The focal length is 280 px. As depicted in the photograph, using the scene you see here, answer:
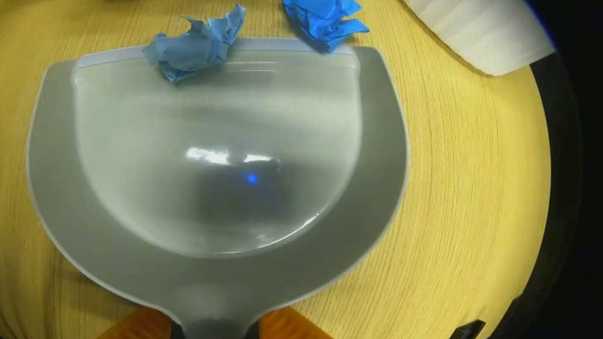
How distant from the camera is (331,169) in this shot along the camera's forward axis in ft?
0.500

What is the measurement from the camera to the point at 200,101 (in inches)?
5.45

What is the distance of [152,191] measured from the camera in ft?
0.424

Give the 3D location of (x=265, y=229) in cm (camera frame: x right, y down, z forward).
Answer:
(-1.8, 3.6, 14.2)

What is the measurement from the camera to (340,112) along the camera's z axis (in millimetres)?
156

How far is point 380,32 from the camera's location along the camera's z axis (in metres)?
0.171

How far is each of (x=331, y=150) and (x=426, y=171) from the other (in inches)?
2.56

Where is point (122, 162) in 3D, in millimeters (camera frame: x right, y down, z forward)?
(-97, -5, 126)

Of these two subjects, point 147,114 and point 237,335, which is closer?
point 237,335

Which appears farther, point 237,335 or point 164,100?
point 164,100

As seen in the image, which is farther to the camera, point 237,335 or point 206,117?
point 206,117

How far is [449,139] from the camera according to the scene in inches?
6.73

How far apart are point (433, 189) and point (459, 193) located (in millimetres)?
27

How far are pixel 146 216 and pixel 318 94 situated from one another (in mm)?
123

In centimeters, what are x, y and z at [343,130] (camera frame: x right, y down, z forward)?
(2.5, -2.5, 15.5)

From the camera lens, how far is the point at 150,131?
13.1 cm

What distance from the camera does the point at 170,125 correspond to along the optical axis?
0.440 ft

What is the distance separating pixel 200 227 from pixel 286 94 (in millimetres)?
95

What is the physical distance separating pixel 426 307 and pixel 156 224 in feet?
0.621

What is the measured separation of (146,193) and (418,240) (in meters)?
0.164

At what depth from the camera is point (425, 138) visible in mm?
165
